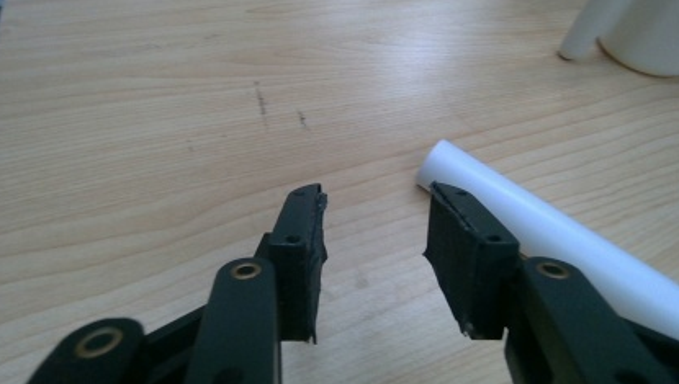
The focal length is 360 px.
The camera depth at the cup seen at x=645, y=35 is 9.5 inches.
Of the spot at x=522, y=241 and the spot at x=552, y=165, the lower depth value goes to the spot at x=522, y=241.
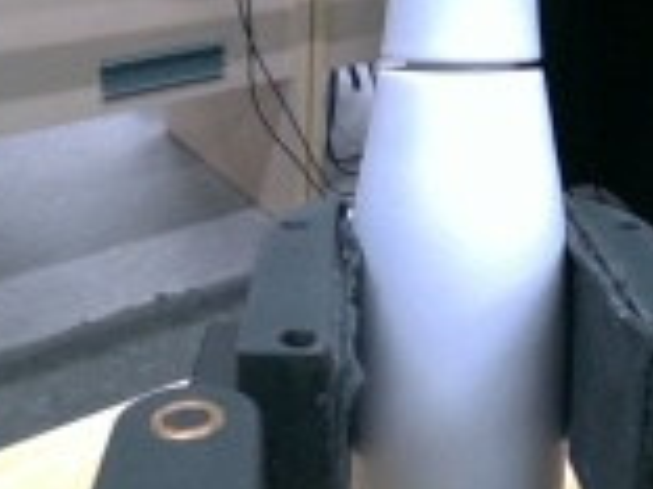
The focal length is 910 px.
The camera depth at the white electric toothbrush seen at x=462, y=353 is 3.7 inches.
Of the spot at x=512, y=18 and the spot at x=244, y=64, the lower depth value goes to the spot at x=512, y=18.
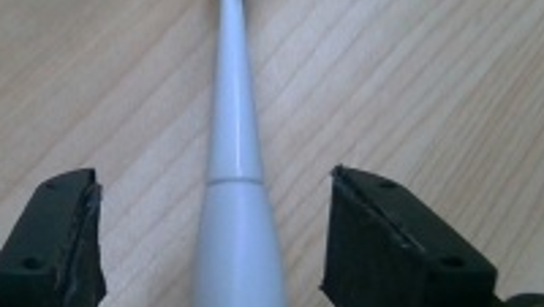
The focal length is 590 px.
The camera depth at the white electric toothbrush seen at x=235, y=264 is 6.1 inches.
Of the spot at x=221, y=107 and the spot at x=442, y=294, the lower depth value goes to the spot at x=442, y=294.
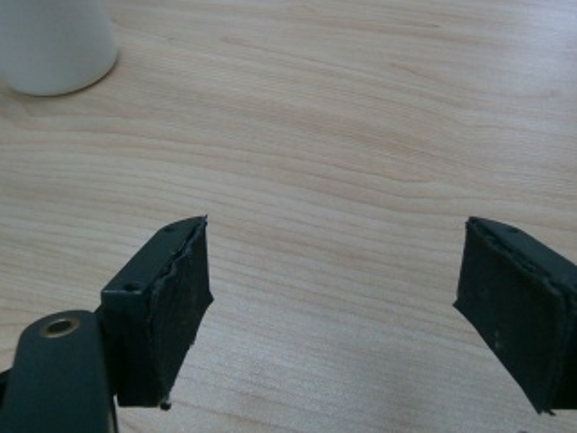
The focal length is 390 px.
The camera depth at the spot at x=460, y=318 is 5.6 inches.
Of the spot at x=35, y=269 and the cup seen at x=40, y=42, the lower depth value goes to the spot at x=35, y=269.
